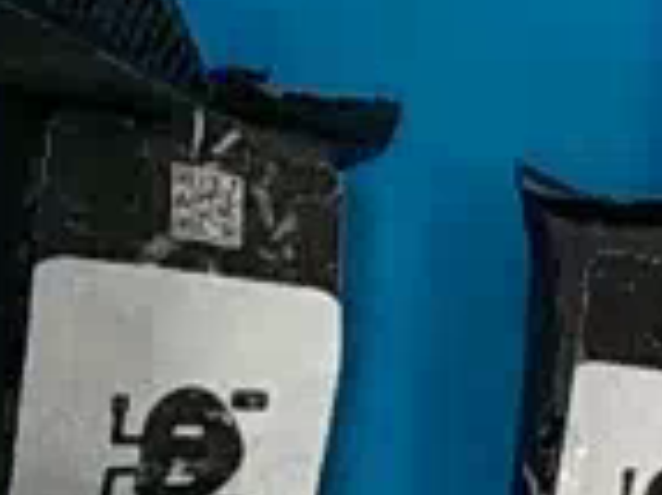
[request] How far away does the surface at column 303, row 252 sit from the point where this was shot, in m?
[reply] 0.202 metres.
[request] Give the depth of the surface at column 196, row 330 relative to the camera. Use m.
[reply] 0.188 metres.
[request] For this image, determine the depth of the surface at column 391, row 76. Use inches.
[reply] 9.7 inches.
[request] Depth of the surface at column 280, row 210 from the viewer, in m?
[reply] 0.199 metres.
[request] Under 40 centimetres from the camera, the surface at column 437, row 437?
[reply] Yes.
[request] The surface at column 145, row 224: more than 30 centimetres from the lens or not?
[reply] No.
